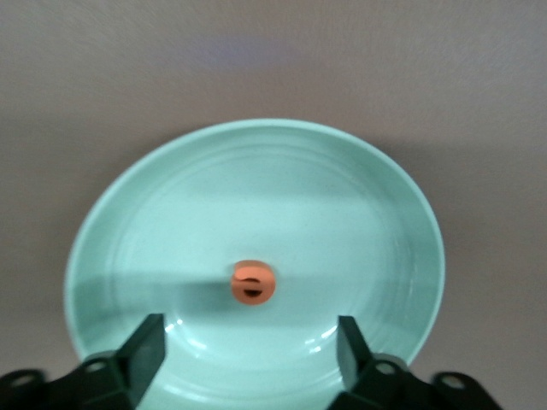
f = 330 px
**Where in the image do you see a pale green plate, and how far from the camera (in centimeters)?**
(257, 189), 17.5 cm

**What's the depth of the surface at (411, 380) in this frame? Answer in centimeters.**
10.7 cm

